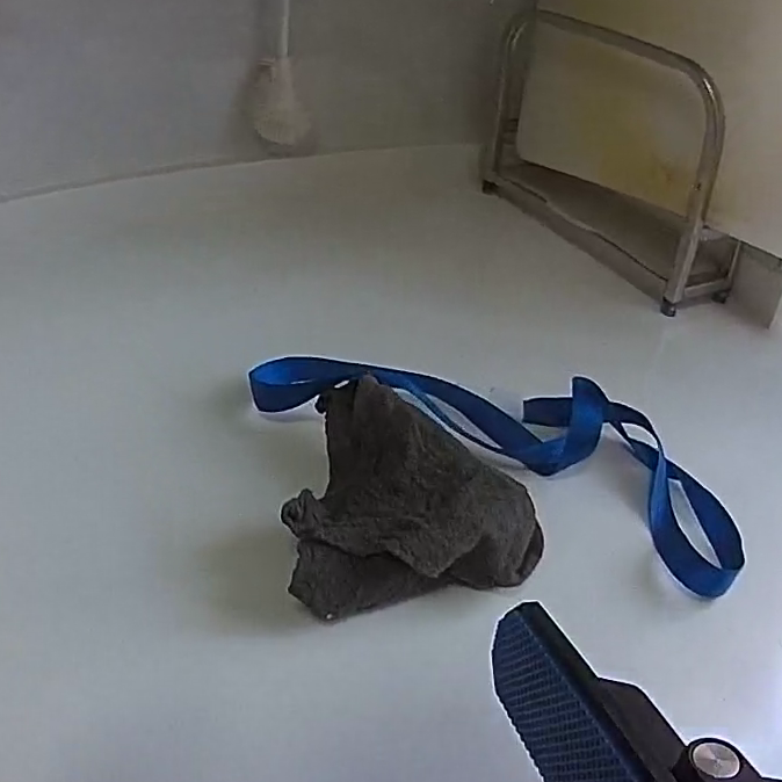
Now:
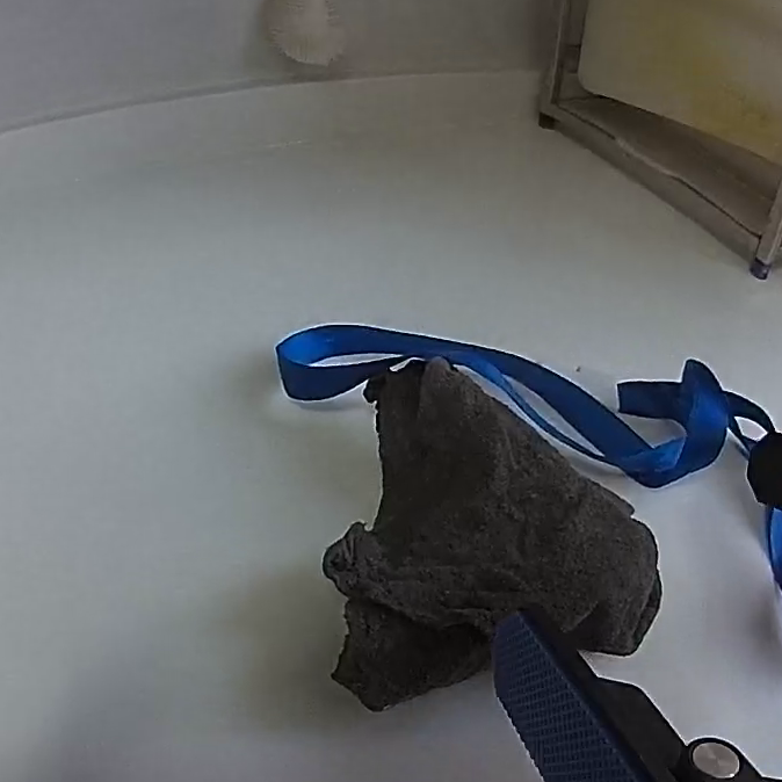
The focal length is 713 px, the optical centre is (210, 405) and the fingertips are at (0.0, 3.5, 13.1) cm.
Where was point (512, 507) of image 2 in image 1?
[422, 479]
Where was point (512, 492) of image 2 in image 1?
[421, 468]
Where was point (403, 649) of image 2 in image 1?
[338, 571]
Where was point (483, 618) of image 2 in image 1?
[396, 547]
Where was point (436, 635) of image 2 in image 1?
[363, 561]
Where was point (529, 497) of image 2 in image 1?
[435, 472]
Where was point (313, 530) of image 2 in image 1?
[273, 502]
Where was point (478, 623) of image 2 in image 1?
[394, 551]
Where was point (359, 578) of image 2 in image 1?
[307, 525]
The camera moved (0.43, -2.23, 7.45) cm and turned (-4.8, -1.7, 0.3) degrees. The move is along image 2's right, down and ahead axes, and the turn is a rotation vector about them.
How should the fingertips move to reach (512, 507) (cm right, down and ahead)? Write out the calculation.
Same point in image 1: (422, 479)
Lens distortion: large, but it mostly cancels out here
Corrected for the turn = (422, 479) rotated by (4.8, 1.7, -0.3) degrees = (444, 418)
Disparity in y = 418 - 507 = -89 px
Pixels from centre = 418 - 405 = 13 px
Depth = (focal length * move down - pixels from centre * move ahead) / disparity = (713 * (-2.23) - 13 * 7.45) / (-89) = (-1589.99 - 96.85) / (-89) = -1686.84 / (-89) = 19.0 cm
Right of the camera ≈ 8.7 cm
Down from the camera ≈ 2.9 cm
Offset = (right, down, depth) - fingertips = (8.7, 2.9, 19.0) - (0.0, 3.5, 13.1) = (8.7, -0.6, 5.9) cm
Between the fingers? no
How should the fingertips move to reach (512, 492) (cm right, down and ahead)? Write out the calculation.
Same point in image 1: (421, 468)
Lens distortion: large, but it mostly cancels out here
Corrected for the turn = (421, 468) rotated by (4.8, 1.7, -0.3) degrees = (444, 407)
Disparity in y = 407 - 492 = -85 px
Pixels from centre = 407 - 405 = 2 px
Depth = (focal length * move down - pixels from centre * move ahead) / disparity = (713 * (-2.23) - 2 * 7.45) / (-85) = (-1589.99 - 14.9) / (-85) = -1604.89 / (-85) = 18.9 cm
Right of the camera ≈ 8.6 cm
Down from the camera ≈ 2.5 cm
Offset = (right, down, depth) - fingertips = (8.6, 2.5, 18.9) - (0.0, 3.5, 13.1) = (8.6, -1.0, 5.8) cm
Between the fingers? no
